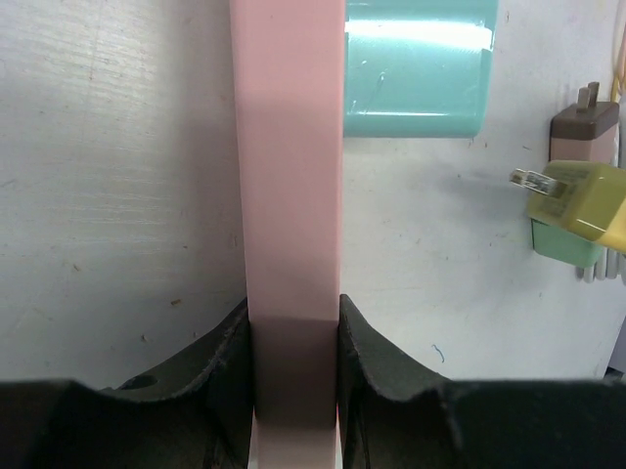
To approach the teal plug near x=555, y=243 from the side away from the long pale-pink plastic power strip, do I come in from the left or right, in the camera view?
A. left B. right
-> B
On a round trip from its current spot to the teal plug and back, does the gripper's outbound leg head left in the camera view?
A. yes B. no
-> B
Suppose a radar at the camera lens pinged once. Would the echo off the teal plug arrive before the echo off the long pale-pink plastic power strip?
A. yes B. no
-> B
Sweeping your gaze down the frame from its upper edge, which would you notice first, the long pale-pink plastic power strip or the teal plug?
A. the teal plug B. the long pale-pink plastic power strip
-> B
